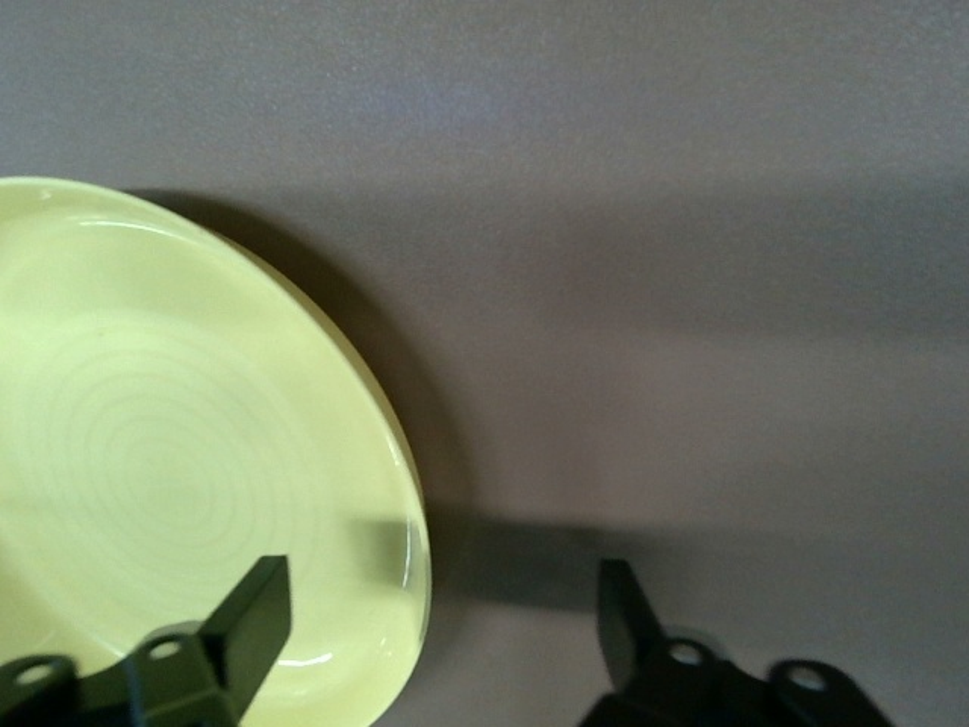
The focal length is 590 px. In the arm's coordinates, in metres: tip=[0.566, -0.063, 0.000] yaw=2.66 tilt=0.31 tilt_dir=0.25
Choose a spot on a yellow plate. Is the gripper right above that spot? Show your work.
Yellow plate: at (197, 427)
Going straight down, the gripper lands at: (454, 569)
Error right in the image ~ -0.075 m
Error up in the image ~ 0.039 m
Image right, in the arm's axes = (cos(yaw), sin(yaw)) = (cos(2.66), sin(2.66)) = (-0.886, 0.463)
Image up, in the arm's axes = (-sin(yaw), cos(yaw)) = (-0.463, -0.886)
Move = error right * image right + error up * image up = -0.075 * (-0.886, 0.463) + 0.039 * (-0.463, -0.886) = (0.048, -0.069) m
New position = tip + move = (0.566, -0.063) + (0.048, -0.069) = (0.614, -0.132) m
Length of the move = sqrt(0.048**2 + (-0.069)**2) = 0.084 m
Lined up (within 0.02 m)? 0.084 >= 0.02, so no
